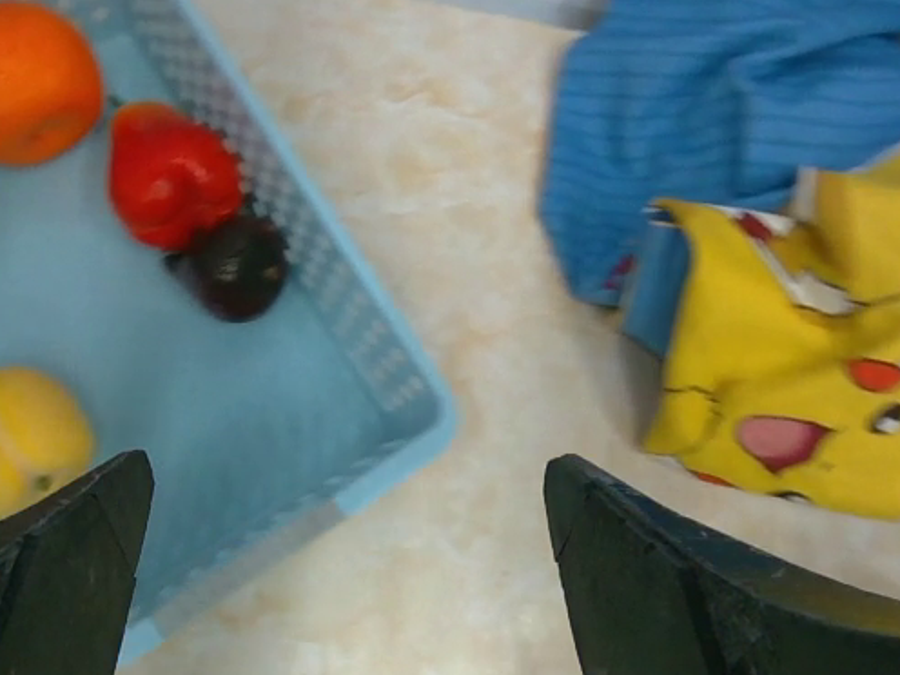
Give the distance from the end effector fingertips to the dark purple fruit at 233,267. Give it in meters. No need to be exact. Number only.
0.20

If the end effector travels 0.2m straight along where it's pointed, does it stop short of the light blue basket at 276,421? Write 1 for yes and 0 for no.
0

How much do the fingers need to go left or right to get in line with the red fruit at 176,182? Give it in meters. No need to be exact. Number only. Positive means left.
0.08

Need the left-right offset of the light blue basket wrt the fingertips. Give it in meters. No need to be exact. Number only. Use signs: + is left.
0.04

How far is the orange fruit at 15,91 from my fingertips? Give it in meters. No need to be exact. Number only.
0.26

Please estimate how far the red fruit at 176,182 lies ahead of the gripper tips along its pointing axis. Give it in meters. No need to be exact. Number only.
0.19

